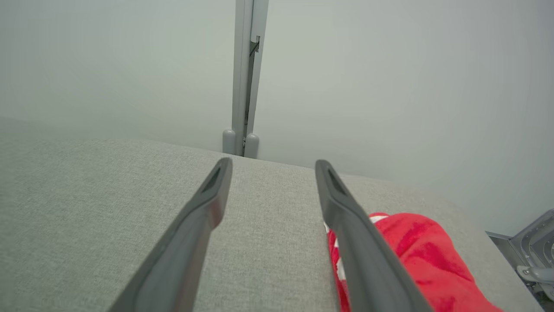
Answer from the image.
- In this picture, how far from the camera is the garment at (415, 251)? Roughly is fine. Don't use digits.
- eight inches
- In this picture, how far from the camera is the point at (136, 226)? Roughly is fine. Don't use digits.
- eight inches
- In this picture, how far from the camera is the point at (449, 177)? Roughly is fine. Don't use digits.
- twenty-five inches
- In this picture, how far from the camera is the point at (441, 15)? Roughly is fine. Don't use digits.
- sixteen inches
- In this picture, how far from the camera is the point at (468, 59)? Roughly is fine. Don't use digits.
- seventeen inches
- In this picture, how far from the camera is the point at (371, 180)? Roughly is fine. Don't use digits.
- fifteen inches
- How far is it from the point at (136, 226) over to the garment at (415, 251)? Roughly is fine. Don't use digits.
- eleven inches
